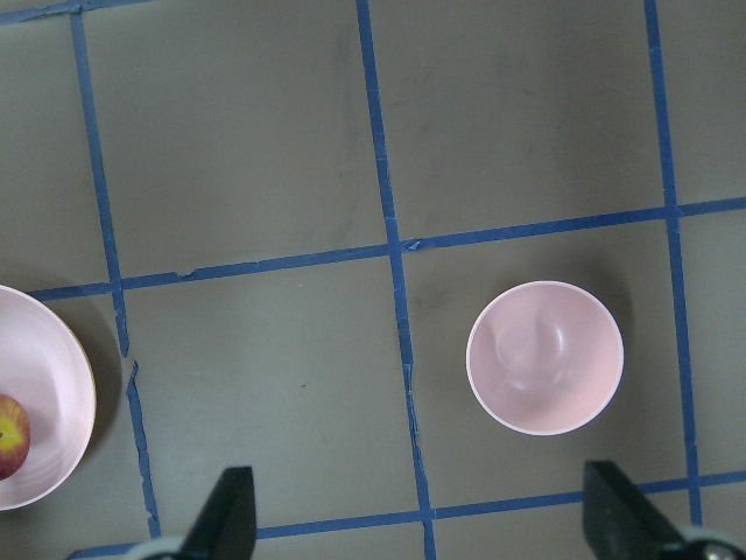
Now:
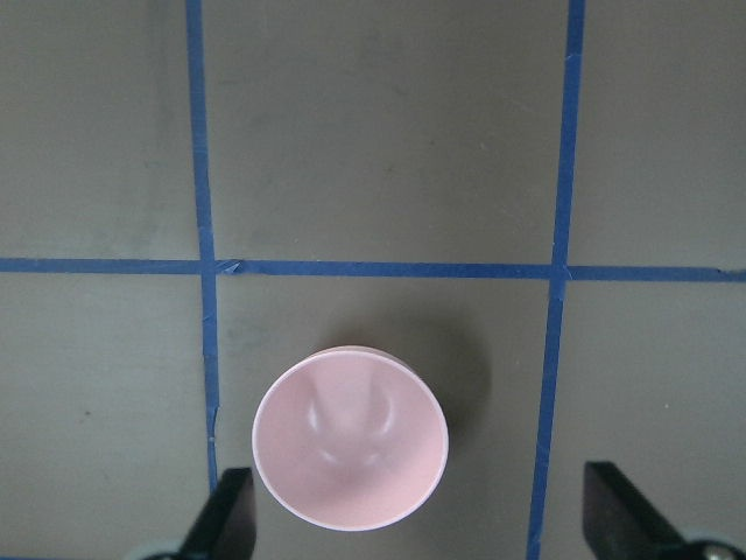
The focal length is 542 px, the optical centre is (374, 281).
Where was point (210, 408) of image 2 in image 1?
[405, 366]
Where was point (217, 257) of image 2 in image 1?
[401, 239]
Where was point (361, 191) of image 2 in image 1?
[509, 171]
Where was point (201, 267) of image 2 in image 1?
[389, 249]
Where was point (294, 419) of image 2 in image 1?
[480, 361]
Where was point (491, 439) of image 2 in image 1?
[640, 358]
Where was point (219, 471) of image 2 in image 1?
[417, 421]
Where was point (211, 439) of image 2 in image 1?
[409, 392]
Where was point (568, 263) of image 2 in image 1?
[677, 203]
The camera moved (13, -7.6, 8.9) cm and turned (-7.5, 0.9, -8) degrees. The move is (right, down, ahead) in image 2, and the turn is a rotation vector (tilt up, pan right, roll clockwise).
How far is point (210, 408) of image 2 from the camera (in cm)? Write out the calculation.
Same point in image 1: (405, 366)
Lens distortion: small
With the camera's turn undone = (405, 366) rotated by (7.5, -0.9, 8) degrees = (389, 297)
Shift in x = 389 - 210 = 179 px
Pixels from centre = 389 - 374 = 15 px
Depth = (focal length × move right - pixels from centre × move ahead) / shift = (542 × 13 - 15 × 8.9) / 179 = (7046 - 133.5) / 179 = 6912.5 / 179 = 38.6 cm
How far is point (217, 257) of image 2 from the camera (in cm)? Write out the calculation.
Same point in image 1: (401, 239)
Lens distortion: small
With the camera's turn undone = (401, 239) rotated by (7.5, -0.9, 8) degrees = (404, 170)
Shift in x = 404 - 217 = 187 px
Pixels from centre = 404 - 374 = 30 px
Depth = (focal length × move right - pixels from centre × move ahead) / shift = (542 × 13 - 30 × 8.9) / 187 = (7046 - 267) / 187 = 6779 / 187 = 36.3 cm
